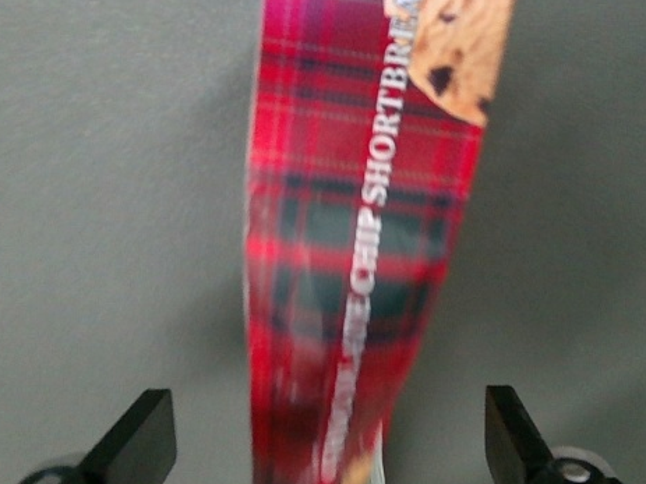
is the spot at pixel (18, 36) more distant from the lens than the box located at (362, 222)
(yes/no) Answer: yes
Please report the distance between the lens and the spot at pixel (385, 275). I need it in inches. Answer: 4.5 inches
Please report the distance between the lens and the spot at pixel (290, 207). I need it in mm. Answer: 112 millimetres
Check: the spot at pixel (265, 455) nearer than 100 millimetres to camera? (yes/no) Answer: no
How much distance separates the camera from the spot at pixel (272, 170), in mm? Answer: 111 millimetres
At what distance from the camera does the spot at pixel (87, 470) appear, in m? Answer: 0.118 metres
